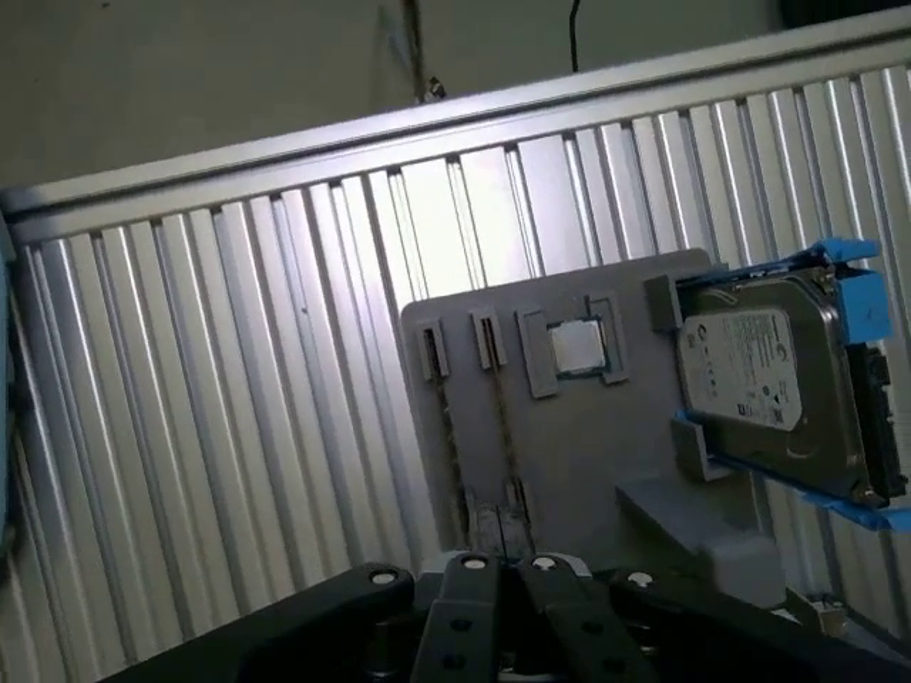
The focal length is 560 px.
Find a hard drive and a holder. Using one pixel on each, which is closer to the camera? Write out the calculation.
Hard drive: at (762, 386), depth ~ 27.5 cm
Holder: at (570, 443), depth ~ 36.7 cm
Comparison: 27.5 < 36.7
Closer: hard drive
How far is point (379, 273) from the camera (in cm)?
36.9
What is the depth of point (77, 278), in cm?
36.5
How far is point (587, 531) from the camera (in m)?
0.368
